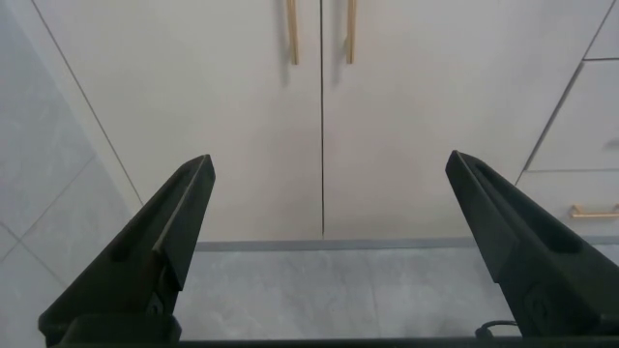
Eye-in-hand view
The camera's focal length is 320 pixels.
### distance from camera to the spot at pixel (x=480, y=153) (centimetres)?
59.5

### The spot at pixel (x=480, y=153) to the spot at pixel (x=235, y=269), how far (centimetres)?
64.0

### Using depth, how far is the spot at pixel (x=254, y=15) from the spot at pixel (x=421, y=76) (centimetres)?
26.8

